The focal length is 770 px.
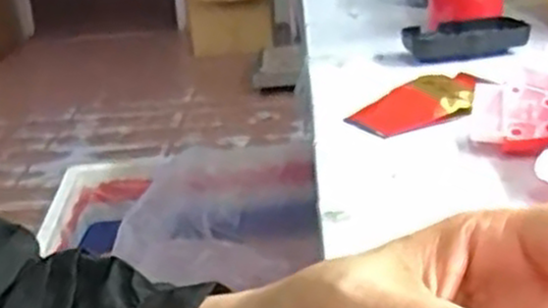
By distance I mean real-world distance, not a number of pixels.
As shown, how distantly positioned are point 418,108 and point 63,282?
321 millimetres

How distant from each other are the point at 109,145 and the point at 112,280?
98.97 inches

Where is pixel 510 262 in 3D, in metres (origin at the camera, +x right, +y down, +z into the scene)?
(0.058, 0.027, 0.194)

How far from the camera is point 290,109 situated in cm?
289.1

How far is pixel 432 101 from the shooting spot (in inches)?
22.39

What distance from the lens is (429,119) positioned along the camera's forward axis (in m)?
0.556

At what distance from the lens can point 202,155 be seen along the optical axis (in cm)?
135.1

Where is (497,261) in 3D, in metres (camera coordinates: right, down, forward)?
(0.056, 0.027, 0.196)

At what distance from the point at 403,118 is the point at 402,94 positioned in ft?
0.097

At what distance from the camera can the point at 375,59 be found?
2.416 ft

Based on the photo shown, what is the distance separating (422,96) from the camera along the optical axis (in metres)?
0.575

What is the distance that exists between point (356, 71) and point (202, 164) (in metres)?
0.654

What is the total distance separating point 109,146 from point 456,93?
2.311 metres

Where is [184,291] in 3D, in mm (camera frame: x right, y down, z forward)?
(-34, 52, 294)

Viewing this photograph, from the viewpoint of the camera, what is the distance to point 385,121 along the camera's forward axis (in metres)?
0.559

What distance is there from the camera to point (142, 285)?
0.312 m

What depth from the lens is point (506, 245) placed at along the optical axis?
0.196 meters
